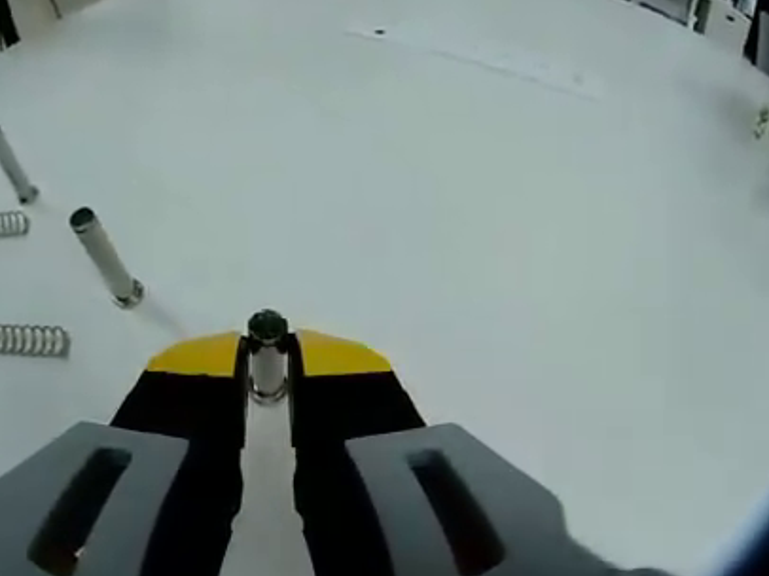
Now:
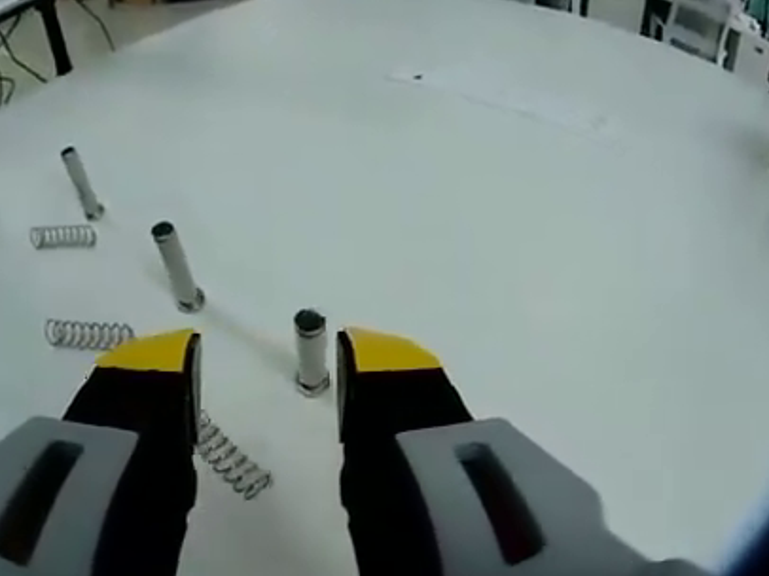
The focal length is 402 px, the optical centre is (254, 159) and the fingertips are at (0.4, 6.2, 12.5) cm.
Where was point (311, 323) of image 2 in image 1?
[272, 328]
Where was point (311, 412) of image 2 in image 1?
[267, 418]
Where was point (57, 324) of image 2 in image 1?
out of view
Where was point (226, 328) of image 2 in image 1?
[166, 323]
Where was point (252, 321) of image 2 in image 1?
[194, 314]
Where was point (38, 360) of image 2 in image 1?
out of view
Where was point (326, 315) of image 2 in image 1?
[285, 317]
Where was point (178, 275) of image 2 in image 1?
[108, 267]
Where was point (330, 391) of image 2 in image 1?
[285, 396]
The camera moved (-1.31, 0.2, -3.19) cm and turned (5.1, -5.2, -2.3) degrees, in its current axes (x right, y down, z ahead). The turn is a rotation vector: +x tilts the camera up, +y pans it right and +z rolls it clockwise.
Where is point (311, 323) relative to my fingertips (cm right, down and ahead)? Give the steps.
Match in image 1: (272, 328)
Lens distortion: small
Without the rotation = (272, 328) rotated by (-5.1, 5.2, 2.3) degrees = (302, 375)
Disparity in y = 375 - 323 = 52 px
Pixels from centre = 375 - 159 = 216 px
Depth = (focal length * move down - pixels from centre * move ahead) / disparity = (402 * 0.2 - 216 * (-3.19)) / 52 = (80.4 - (-689.04)) / 52 = 769.44 / 52 = 14.8 cm
Right of the camera ~ 2.3 cm
Down from the camera ~ 6.4 cm
From the fingertips = (right, down, depth) - fingertips = (2.3, 6.4, 14.8) - (0.4, 6.2, 12.5) = (1.9, 0.2, 2.3) cm
Would closing now pinch that exact spot? no
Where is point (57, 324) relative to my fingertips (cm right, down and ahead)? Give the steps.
Match in image 1: out of view, so can't triangulate
Estimated depth ~ 20.7 cm
Right of the camera ~ -11.9 cm
Down from the camera ~ 10.0 cm
From the fingertips = (right, down, depth) - fingertips = (-11.9, 10.0, 20.7) - (0.4, 6.2, 12.5) = (-12.3, 3.8, 8.2) cm
Would closing now pinch that exact spot? no
